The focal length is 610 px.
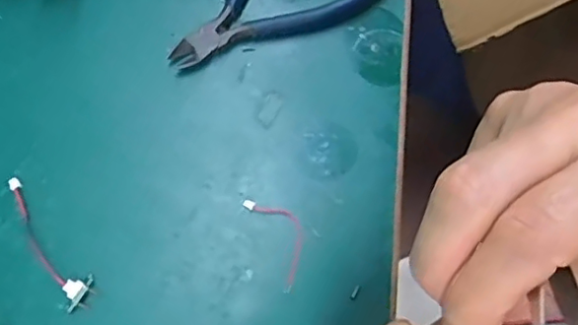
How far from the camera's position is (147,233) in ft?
0.873

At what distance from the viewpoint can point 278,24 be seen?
0.960 feet

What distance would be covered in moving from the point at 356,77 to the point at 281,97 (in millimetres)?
38

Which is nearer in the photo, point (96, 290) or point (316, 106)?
point (96, 290)

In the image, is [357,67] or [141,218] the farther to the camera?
[357,67]

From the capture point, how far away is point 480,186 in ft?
0.553

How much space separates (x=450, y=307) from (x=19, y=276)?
182mm

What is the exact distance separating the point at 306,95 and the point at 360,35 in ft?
0.137

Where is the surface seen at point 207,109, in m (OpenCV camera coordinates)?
(-0.038, -0.024, 0.282)

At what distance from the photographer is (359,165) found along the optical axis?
0.921 ft

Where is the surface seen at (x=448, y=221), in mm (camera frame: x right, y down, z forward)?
(45, 17, 171)

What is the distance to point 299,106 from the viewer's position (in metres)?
0.286

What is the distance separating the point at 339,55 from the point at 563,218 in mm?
160

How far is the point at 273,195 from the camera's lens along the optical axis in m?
0.273

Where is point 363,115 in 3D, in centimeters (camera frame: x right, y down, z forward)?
(3.5, -2.2, 28.7)

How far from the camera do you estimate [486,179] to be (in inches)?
6.66

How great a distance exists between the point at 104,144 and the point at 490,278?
0.180 metres

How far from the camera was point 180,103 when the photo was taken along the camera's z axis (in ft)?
0.922

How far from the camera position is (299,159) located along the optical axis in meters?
0.280

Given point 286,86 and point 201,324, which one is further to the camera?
point 286,86

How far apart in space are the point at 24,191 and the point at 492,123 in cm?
19.8
